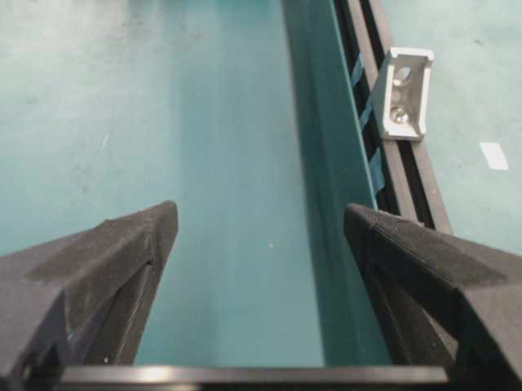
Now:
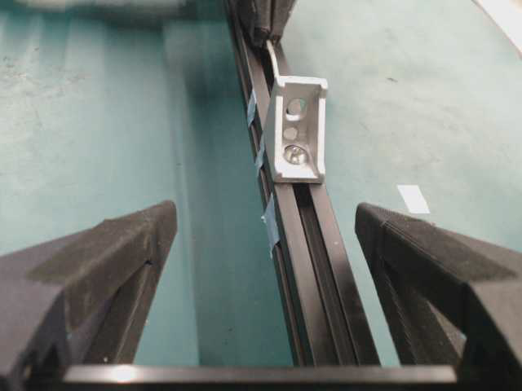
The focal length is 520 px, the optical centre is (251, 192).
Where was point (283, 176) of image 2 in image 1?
[389, 134]
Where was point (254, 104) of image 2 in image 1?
[361, 68]
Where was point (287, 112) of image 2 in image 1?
[394, 78]
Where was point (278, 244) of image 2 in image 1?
[383, 191]
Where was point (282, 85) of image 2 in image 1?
[395, 56]
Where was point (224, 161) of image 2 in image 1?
[327, 116]
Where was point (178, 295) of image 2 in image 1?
[295, 227]
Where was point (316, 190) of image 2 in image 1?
[416, 146]
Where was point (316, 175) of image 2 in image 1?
[417, 134]
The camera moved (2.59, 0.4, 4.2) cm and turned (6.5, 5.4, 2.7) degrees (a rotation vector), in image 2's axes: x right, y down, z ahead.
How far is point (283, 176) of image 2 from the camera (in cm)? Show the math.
Same point in image 1: (389, 134)
Lens distortion: small
Without the rotation = (389, 134) rotated by (-6.5, -5.4, -2.7) degrees = (335, 189)
Parallax in x = 335 - 283 = 52 px
Pixels from centre = 335 - 251 = 84 px
Depth = (focal length × move right - pixels from centre × move ahead) / parallax = (520 × 2.59 - 84 × 4.2) / 52 = (1346.8 - 352.8) / 52 = 994 / 52 = 19.1 cm
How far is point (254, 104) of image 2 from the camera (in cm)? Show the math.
Same point in image 1: (361, 68)
Lens distortion: small
Without the rotation = (361, 68) rotated by (-6.5, -5.4, -2.7) degrees = (305, 127)
Parallax in x = 305 - 254 = 51 px
Pixels from centre = 305 - 251 = 54 px
Depth = (focal length × move right - pixels from centre × move ahead) / parallax = (520 × 2.59 - 54 × 4.2) / 51 = (1346.8 - 226.8) / 51 = 1120 / 51 = 22.0 cm
